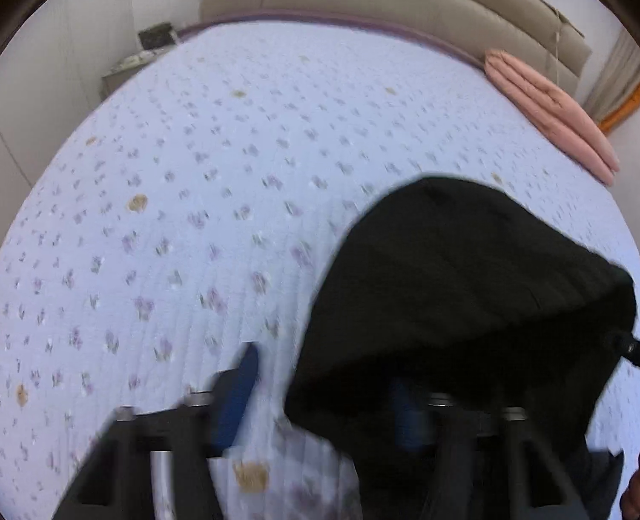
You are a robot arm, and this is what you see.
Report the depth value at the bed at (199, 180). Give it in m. about 0.202m
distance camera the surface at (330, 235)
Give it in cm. about 18.7cm
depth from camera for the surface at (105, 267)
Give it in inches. about 5.9in
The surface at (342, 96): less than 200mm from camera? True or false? false
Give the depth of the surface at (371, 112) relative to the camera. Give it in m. about 0.300m
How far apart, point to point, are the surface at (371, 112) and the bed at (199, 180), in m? about 0.230m
